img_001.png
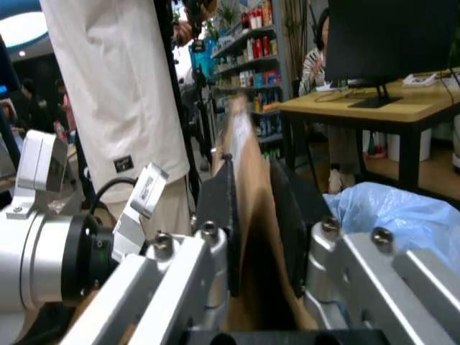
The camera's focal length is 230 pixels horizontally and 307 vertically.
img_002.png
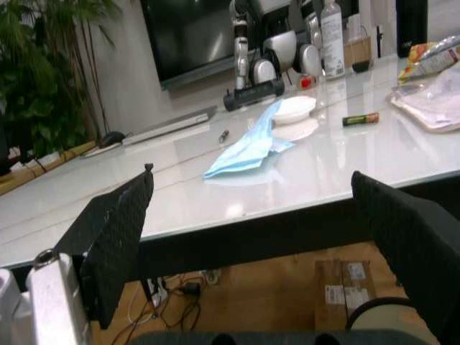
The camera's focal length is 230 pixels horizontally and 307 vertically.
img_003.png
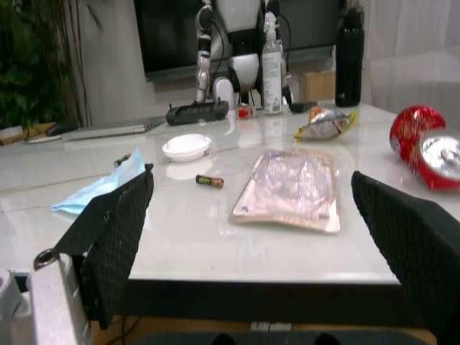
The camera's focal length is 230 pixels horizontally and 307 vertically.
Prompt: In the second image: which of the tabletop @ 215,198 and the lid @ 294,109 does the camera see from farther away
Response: My answer is the lid.

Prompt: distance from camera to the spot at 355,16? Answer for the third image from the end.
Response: Around 113.0 cm.

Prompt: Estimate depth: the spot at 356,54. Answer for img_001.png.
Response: 115.0 cm.

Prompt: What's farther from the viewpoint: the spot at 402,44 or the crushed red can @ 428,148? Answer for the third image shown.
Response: The spot at 402,44 is more distant.

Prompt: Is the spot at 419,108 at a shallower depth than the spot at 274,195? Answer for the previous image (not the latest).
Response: nope

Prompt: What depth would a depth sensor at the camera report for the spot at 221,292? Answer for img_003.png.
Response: Close to 17.1 cm.

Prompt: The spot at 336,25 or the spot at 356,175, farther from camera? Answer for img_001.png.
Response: The spot at 356,175 sits farther back.

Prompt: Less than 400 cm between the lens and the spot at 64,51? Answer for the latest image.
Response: yep

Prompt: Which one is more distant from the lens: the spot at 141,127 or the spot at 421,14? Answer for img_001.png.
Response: The more distant is the spot at 421,14.

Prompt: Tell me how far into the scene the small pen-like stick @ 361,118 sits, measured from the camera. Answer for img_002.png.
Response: It's roughly 30.0 cm from the lens.

